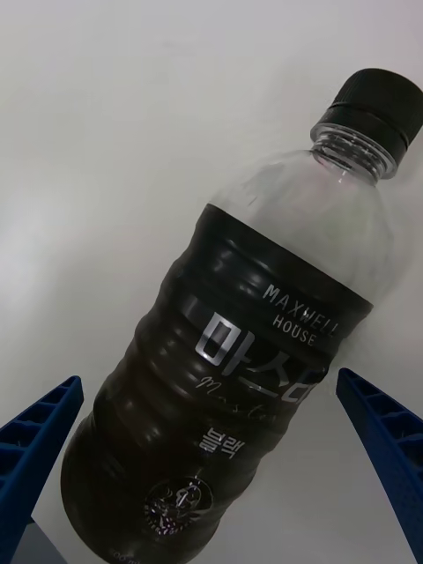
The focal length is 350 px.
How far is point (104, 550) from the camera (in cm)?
11.2
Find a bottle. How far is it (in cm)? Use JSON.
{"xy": [266, 288], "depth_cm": 9.8}
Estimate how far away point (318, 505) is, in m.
0.151
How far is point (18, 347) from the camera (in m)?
0.233
